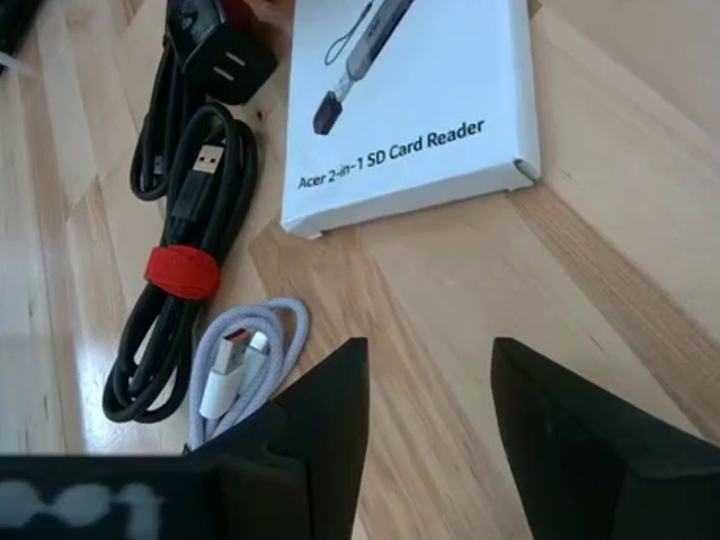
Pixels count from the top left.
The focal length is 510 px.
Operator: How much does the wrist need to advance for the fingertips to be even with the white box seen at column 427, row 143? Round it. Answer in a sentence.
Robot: Along the tool axis, the white box sits beyond the tool tip by 5 centimeters.
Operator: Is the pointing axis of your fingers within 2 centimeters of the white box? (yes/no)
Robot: no
